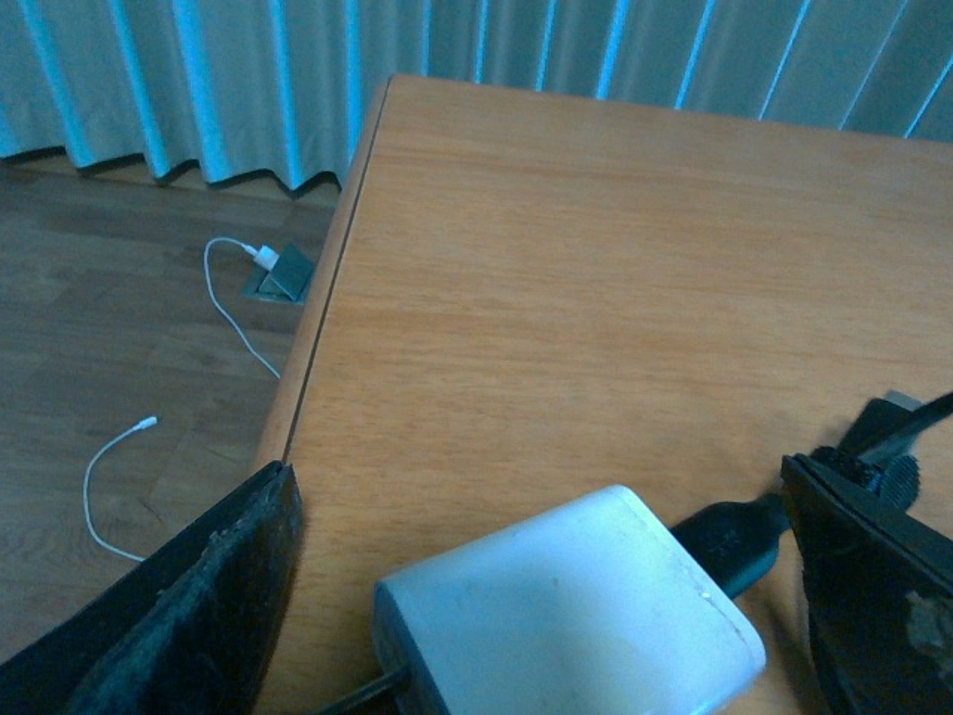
[request] How big is the sideways gap from the hand to the charger, and which way in cm?
[reply] Should be 0.3 cm right.
